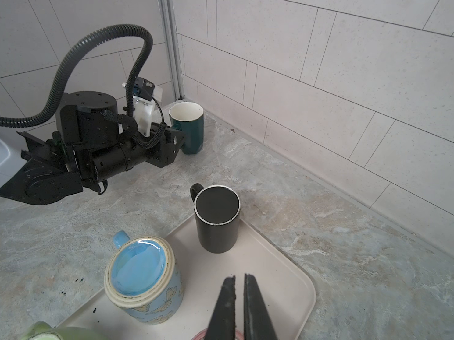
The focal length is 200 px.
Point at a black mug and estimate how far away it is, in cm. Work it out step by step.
Pixel: (216, 199)
Opposite edges: (213, 185), (224, 252)
Size in pixels = √((224 − 213)² + (252 − 185)²) = 68 px
Physical size ≈ 11.9 cm
Depth = focal length × physical size ÷ size in pixels = 200 × 11.9 ÷ 68 = 35.0 cm
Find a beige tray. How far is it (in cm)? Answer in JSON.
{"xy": [287, 288], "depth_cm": 36.0}
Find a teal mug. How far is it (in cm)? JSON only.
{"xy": [185, 113], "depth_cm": 54.6}
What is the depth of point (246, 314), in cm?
7.0
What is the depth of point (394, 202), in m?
0.474
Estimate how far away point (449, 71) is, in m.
0.320
